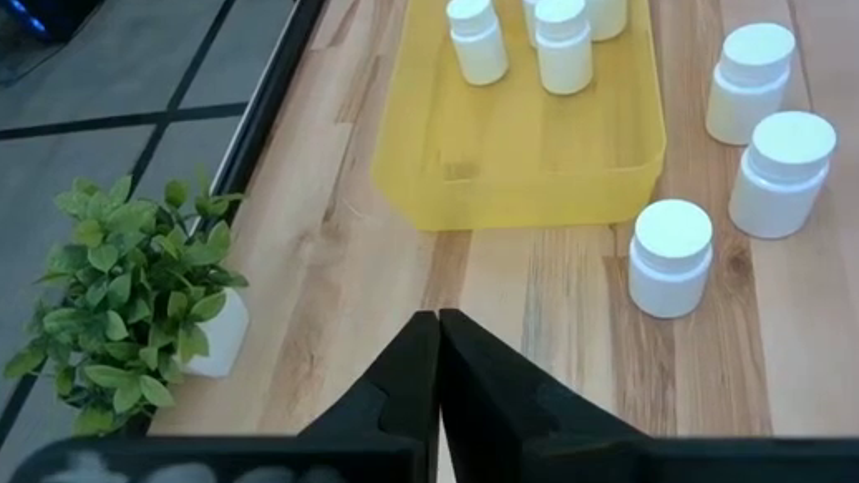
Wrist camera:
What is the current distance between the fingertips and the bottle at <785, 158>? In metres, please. 0.256 metres.
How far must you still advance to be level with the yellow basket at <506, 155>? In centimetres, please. 32.5 centimetres.
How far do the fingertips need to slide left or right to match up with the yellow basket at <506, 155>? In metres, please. Right: 0.077 metres.
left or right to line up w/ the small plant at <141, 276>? Left.
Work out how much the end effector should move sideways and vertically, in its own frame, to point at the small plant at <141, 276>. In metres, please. Left: 0.163 metres, down: 0.075 metres.
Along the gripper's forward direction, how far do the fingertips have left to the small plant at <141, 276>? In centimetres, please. 19.9 centimetres.
